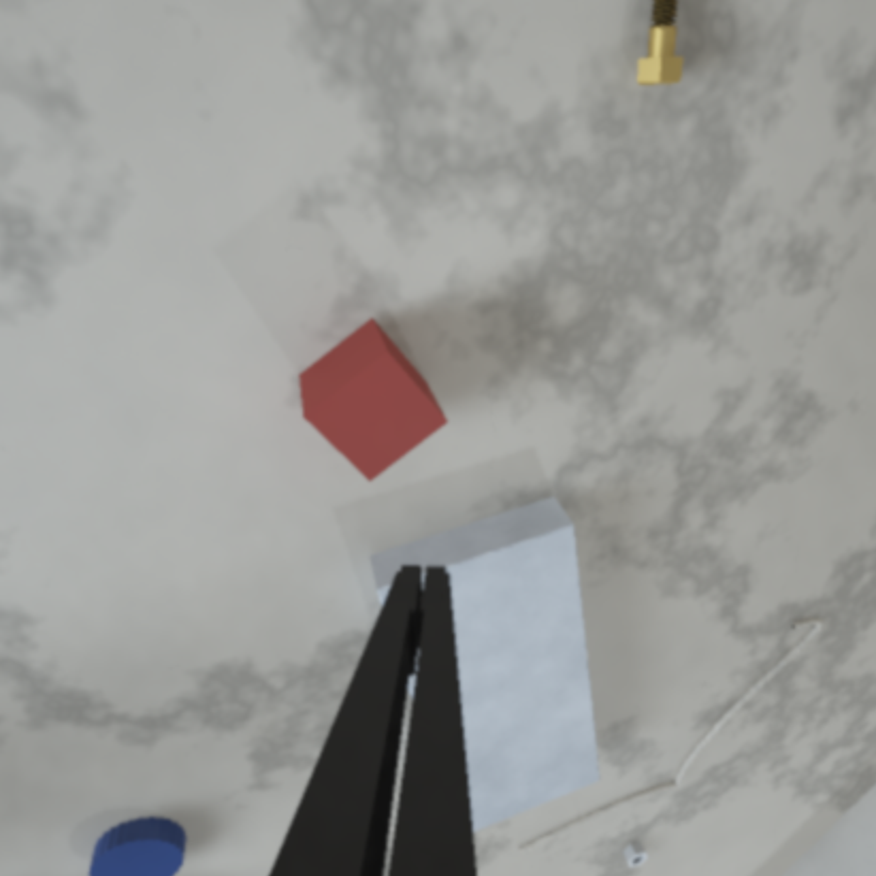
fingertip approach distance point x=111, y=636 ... 98 mm
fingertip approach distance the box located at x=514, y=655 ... 135 mm
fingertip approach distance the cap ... 113 mm
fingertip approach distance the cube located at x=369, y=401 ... 69 mm
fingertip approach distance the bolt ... 100 mm
